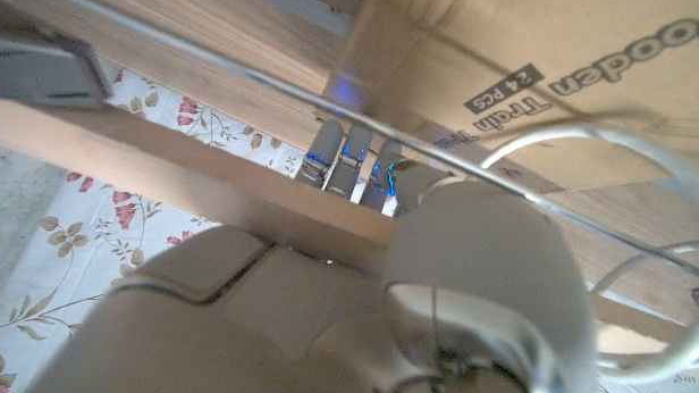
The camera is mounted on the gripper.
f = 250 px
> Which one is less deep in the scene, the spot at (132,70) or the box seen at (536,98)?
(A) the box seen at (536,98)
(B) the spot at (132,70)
(A)
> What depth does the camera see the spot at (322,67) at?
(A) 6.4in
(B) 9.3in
(B)
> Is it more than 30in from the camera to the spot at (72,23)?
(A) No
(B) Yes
(A)
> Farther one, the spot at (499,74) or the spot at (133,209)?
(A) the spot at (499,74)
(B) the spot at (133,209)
(B)
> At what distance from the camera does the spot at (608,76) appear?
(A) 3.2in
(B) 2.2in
(A)
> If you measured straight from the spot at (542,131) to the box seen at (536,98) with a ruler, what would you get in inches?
0.7in
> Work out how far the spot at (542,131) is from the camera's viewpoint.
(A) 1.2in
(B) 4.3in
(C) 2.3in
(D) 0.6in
(B)
